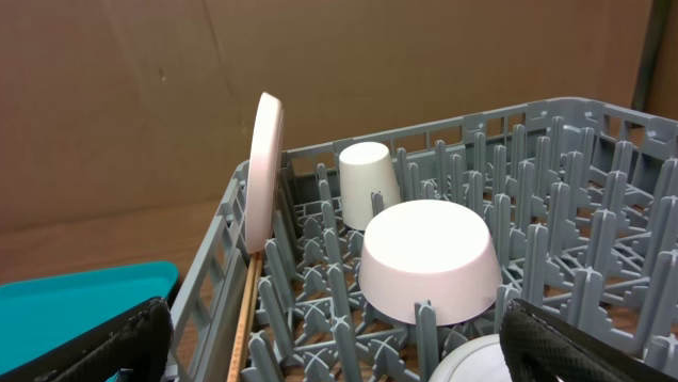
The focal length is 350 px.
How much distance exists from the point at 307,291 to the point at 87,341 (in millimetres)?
293

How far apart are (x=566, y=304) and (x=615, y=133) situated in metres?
0.277

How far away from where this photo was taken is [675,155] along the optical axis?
1.178 ft

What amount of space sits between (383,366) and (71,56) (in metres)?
0.631

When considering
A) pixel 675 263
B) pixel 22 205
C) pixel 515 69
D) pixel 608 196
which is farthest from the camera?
pixel 22 205

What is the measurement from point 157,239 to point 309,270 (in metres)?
0.321

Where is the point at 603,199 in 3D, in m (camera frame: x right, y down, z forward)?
(0.299, 0.009, 0.390)

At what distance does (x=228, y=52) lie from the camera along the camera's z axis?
0.537 meters

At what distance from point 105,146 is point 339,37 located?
0.448m

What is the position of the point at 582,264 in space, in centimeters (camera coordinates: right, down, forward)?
(22.8, 6.8, 32.3)

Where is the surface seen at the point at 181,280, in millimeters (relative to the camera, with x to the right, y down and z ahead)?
(-198, 112, 432)

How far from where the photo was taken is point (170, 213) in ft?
2.030

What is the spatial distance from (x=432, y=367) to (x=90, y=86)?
0.638m

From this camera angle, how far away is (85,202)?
2.124 ft

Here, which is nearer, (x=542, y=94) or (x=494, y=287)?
(x=494, y=287)

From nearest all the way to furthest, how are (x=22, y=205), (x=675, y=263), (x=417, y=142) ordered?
1. (x=675, y=263)
2. (x=417, y=142)
3. (x=22, y=205)

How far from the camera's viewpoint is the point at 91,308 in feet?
1.338

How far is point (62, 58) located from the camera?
53.4 cm

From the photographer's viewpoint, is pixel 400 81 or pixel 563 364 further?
pixel 400 81

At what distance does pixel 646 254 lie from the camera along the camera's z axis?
306 millimetres

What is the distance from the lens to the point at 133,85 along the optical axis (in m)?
0.554

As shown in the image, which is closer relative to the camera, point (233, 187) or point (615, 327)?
point (615, 327)

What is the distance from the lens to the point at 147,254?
0.505 metres
